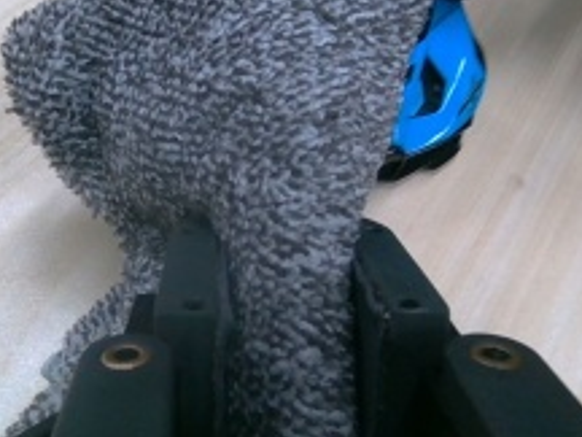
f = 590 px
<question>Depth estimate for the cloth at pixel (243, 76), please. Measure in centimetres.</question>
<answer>8.3 centimetres</answer>
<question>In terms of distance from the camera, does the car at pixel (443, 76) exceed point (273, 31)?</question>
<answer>yes</answer>
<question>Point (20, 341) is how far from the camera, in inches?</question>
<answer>5.1 inches</answer>
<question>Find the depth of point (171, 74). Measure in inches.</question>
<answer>3.5 inches</answer>
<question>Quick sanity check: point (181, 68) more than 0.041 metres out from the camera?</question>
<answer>yes</answer>
